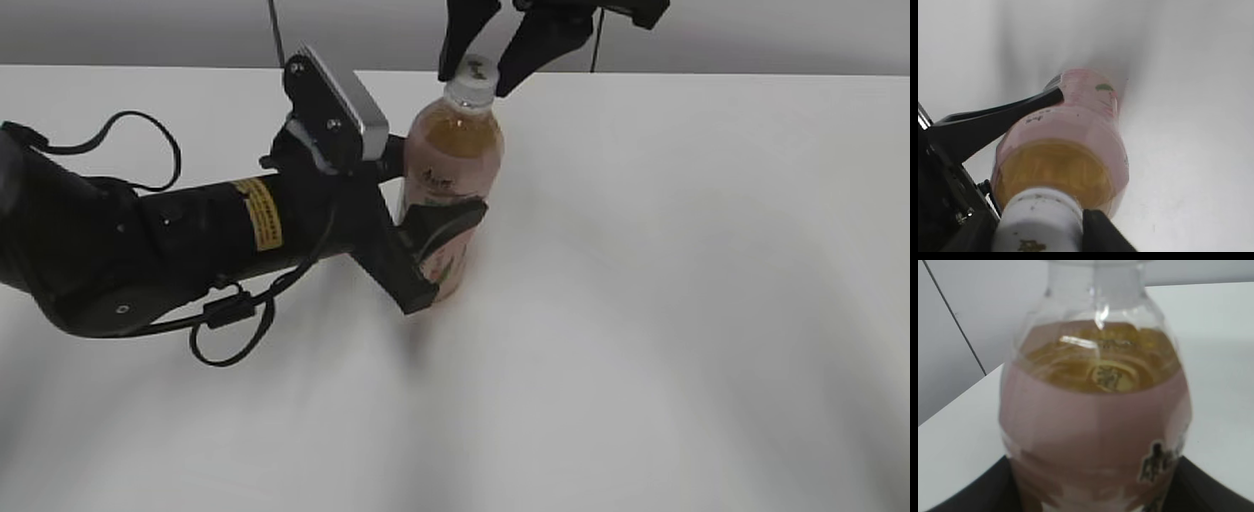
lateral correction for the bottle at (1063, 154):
Right by 1.0cm.
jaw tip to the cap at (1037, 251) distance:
1.1cm.
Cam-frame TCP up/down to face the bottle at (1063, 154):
Up.
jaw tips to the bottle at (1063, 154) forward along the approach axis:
3.0cm.
